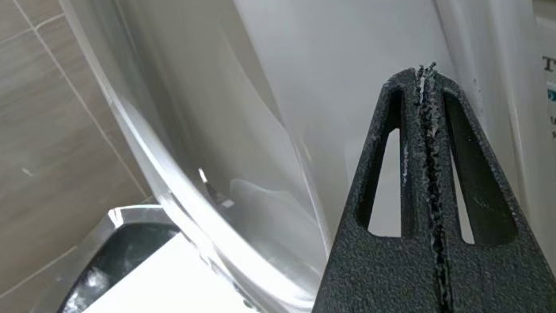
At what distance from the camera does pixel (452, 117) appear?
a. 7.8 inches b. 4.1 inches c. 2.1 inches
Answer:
b
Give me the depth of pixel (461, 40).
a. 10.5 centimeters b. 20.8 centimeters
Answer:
a
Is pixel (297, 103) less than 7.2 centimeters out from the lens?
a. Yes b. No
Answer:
b
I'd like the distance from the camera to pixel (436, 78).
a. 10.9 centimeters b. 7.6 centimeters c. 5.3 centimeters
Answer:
a
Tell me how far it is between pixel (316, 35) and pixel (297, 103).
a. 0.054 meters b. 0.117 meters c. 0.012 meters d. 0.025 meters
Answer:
d
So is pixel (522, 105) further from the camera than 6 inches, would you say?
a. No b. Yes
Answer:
a
